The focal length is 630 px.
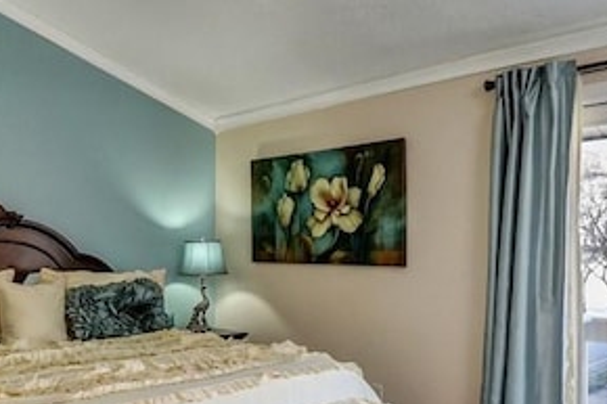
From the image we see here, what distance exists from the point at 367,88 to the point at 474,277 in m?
1.42

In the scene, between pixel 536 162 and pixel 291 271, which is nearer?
pixel 536 162

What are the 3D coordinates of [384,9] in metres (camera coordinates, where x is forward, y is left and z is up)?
(3.44, -0.42, 0.99)

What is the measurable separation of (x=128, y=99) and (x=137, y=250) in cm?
114

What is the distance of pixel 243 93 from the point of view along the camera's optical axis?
479cm

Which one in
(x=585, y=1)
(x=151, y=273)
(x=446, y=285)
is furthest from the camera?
(x=151, y=273)

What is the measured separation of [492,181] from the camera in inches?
136

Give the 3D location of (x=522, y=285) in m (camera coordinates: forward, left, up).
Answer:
(3.22, -1.10, -0.43)

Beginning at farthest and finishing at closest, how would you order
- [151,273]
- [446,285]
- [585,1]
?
[151,273], [446,285], [585,1]

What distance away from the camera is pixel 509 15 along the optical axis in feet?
10.8

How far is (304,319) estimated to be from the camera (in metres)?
4.54

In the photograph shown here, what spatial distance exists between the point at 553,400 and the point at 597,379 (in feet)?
1.33

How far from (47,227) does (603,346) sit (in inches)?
139

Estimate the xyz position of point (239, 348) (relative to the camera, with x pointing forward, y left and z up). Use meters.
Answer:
(3.28, 0.34, -0.78)

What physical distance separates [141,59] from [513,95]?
2.61 meters

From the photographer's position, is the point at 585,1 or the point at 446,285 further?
the point at 446,285

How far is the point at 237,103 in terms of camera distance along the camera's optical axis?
4988 millimetres

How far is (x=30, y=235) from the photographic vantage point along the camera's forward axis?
13.8 ft

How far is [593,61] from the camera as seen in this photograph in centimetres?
325

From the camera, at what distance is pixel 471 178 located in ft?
12.0

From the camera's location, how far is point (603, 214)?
3342 mm

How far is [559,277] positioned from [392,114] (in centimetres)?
149

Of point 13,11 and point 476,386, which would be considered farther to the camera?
point 13,11
